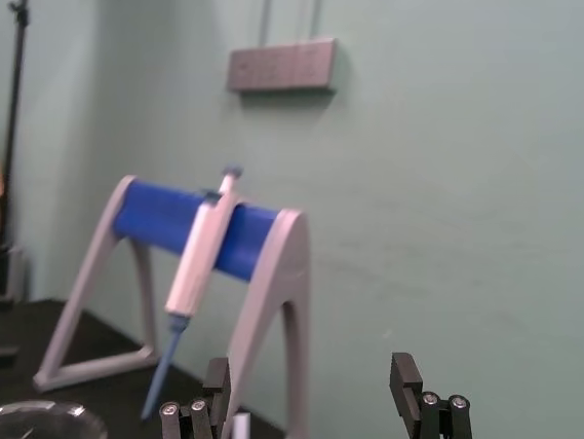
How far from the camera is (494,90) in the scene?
0.609 m

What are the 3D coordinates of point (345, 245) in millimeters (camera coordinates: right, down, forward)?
(97, 47, 742)

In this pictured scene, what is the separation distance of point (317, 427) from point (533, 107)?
65.4cm

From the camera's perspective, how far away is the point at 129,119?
1.145 m

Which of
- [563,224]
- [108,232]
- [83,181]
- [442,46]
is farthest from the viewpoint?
[83,181]

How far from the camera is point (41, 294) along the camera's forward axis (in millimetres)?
1435

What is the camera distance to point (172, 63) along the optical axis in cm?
104.2

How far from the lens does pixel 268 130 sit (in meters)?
0.853

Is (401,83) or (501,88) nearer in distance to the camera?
(501,88)

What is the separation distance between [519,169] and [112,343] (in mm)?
672

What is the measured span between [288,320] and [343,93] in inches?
20.08

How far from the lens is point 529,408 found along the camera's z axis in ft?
1.854

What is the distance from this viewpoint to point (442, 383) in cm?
63.5

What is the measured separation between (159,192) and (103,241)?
103 millimetres

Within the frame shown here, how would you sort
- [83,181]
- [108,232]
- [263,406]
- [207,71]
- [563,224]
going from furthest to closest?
[83,181] > [207,71] > [263,406] > [563,224] > [108,232]

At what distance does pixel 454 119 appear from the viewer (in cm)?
64.1

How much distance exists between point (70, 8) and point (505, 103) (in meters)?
1.424

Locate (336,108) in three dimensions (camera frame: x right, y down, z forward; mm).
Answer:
(83, -208, 763)

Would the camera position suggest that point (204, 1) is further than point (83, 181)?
No

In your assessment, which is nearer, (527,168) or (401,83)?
(527,168)

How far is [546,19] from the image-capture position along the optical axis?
57.5cm

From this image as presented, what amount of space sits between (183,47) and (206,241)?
82.0 cm

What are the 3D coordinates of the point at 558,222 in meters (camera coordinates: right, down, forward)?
(0.368, 0.004, 0.556)
